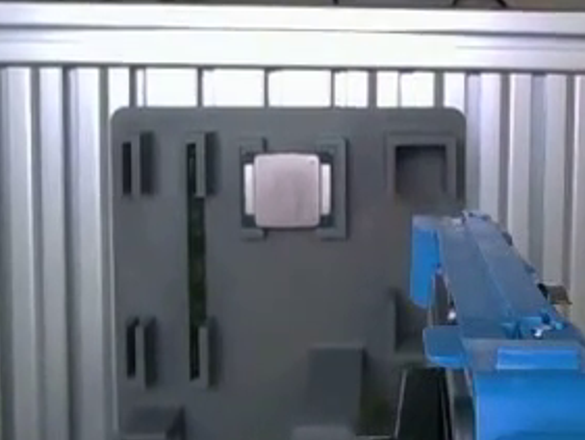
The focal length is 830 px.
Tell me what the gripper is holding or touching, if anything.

Nothing that can be seen

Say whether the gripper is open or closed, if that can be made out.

Can't tell for certain

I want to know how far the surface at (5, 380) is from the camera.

52.4 centimeters

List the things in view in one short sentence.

There is a dark grey board with slots and raised holders, a pale rounded-square piece, ridged silver metal panels, and a blue and black device at the right.

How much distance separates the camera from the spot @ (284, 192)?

47.8 centimeters

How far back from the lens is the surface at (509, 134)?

48.5 centimeters

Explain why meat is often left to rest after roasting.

Resting lets the juices settle back into the meat, so less runs out when it is carved.

